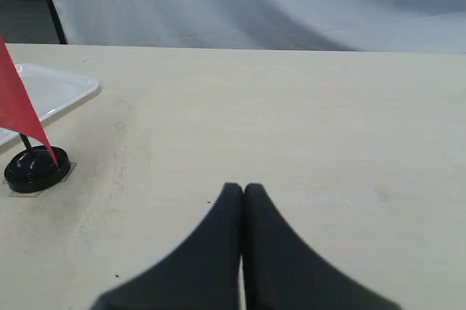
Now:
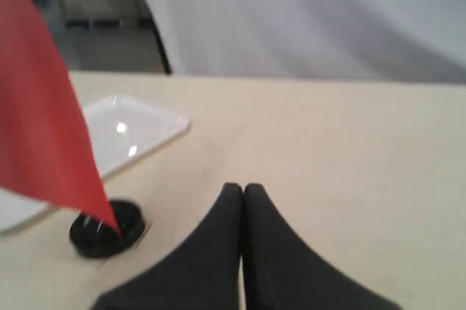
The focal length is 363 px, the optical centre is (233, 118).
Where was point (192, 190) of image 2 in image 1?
[109, 137]
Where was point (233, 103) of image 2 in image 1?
[139, 68]
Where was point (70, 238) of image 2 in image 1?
[5, 177]
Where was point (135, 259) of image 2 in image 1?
[66, 188]
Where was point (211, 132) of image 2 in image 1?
[121, 92]
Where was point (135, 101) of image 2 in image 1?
[42, 68]
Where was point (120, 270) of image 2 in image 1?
[54, 197]
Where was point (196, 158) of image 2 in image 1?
[110, 113]
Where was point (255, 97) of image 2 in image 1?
[159, 63]
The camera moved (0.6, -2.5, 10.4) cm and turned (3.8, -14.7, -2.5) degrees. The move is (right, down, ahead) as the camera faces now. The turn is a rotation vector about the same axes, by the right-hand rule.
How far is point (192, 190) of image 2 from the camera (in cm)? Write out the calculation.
Match in image 1: (109, 137)
Lens distortion: small
With the camera's turn undone = (109, 137) rotated by (-3.8, 14.7, 2.5) degrees = (205, 157)
Shift in y = 157 - 190 = -33 px
Pixels from centre = 157 - 118 = 39 px
Depth = (focal length × move down - pixels from centre × move ahead) / shift = (363 × (-2.5) - 39 × 10.4) / (-33) = (-907.5 - 405.6) / (-33) = -1313.1 / (-33) = 39.8 cm
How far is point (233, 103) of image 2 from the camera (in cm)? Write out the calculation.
Match in image 1: (139, 68)
Lens distortion: small
With the camera's turn undone = (139, 68) rotated by (-3.8, 14.7, 2.5) degrees = (236, 92)
Shift in y = 92 - 103 = -11 px
Pixels from centre = 92 - 118 = -26 px
Depth = (focal length × move down - pixels from centre × move ahead) / shift = (363 × (-2.5) - (-26) × 10.4) / (-11) = (-907.5 - (-270.4)) / (-11) = -637.1 / (-11) = 57.9 cm
